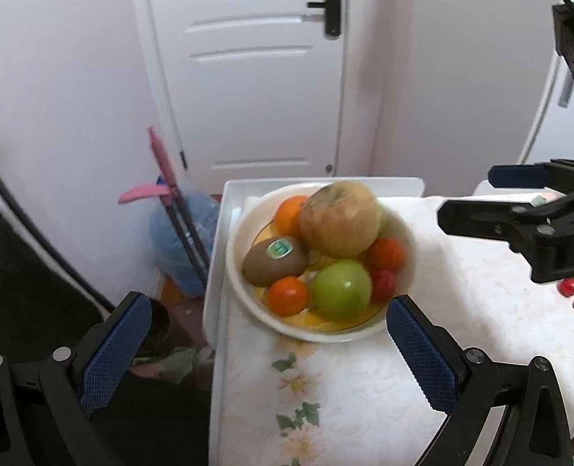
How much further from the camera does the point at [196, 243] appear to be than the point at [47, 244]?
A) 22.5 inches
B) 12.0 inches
B

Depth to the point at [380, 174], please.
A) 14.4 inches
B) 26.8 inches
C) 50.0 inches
C

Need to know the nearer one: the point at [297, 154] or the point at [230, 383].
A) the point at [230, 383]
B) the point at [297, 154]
A

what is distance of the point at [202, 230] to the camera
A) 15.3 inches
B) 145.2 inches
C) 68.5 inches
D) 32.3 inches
D

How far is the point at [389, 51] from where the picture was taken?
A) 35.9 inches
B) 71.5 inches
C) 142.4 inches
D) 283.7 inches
A

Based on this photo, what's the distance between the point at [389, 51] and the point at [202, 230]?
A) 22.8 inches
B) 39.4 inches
B

